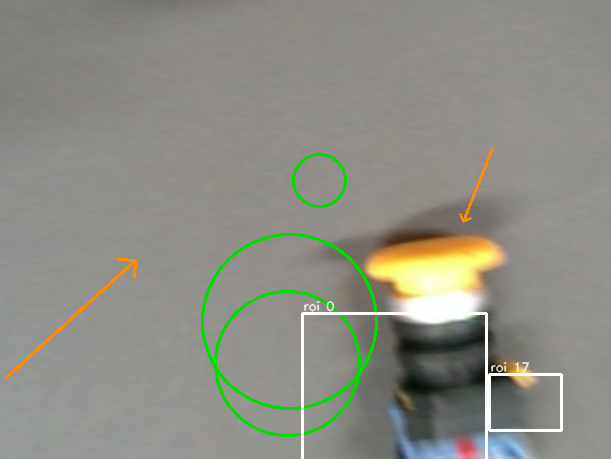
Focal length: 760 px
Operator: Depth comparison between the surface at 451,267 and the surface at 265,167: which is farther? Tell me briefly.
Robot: The surface at 265,167, by depth.
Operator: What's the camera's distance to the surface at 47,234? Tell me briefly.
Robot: It's 23.9 cm away.
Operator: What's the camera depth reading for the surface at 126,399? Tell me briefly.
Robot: Approximately 24.0 cm.
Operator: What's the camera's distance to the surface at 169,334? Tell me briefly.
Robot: About 24.0 cm.
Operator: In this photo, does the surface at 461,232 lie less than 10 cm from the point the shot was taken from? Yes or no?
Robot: no
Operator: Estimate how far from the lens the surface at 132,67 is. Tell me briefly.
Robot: The camera is 23.8 cm from the surface at 132,67.
